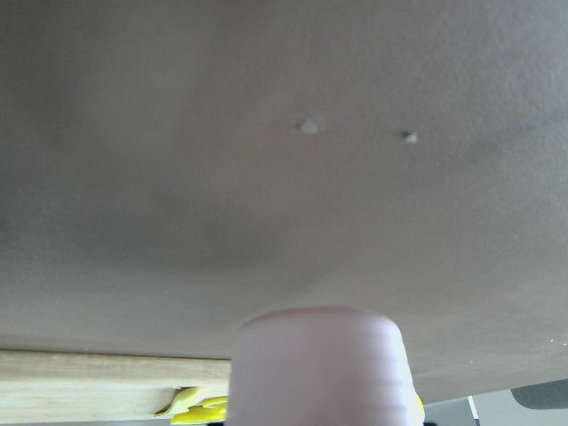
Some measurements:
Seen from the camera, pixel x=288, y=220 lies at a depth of 13.6 centimeters.
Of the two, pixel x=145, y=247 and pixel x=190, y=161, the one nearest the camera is pixel x=190, y=161.
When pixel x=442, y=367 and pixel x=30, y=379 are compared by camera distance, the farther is pixel x=442, y=367.
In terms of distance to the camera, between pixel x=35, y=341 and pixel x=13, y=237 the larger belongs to pixel x=35, y=341.
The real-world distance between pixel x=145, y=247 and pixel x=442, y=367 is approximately 41.2 centimeters.
